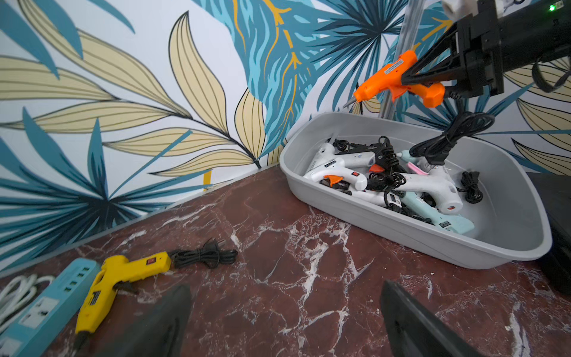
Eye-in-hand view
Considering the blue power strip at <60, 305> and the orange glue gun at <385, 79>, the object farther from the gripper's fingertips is the blue power strip.
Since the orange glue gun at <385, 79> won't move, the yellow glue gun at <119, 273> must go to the right in the image to meet it.
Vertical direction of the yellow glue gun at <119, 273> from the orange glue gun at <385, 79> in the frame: down
